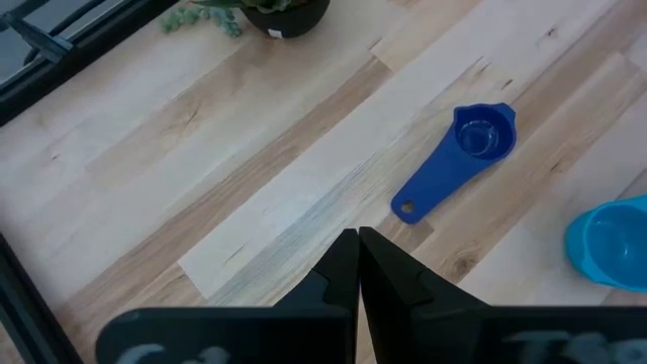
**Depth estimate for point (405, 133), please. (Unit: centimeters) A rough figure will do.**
31

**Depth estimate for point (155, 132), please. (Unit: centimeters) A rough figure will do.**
32

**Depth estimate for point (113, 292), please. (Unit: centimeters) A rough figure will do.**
28

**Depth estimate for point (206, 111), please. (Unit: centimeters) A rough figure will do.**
32

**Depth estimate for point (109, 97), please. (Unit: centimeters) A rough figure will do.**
33

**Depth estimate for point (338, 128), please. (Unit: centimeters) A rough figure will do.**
31

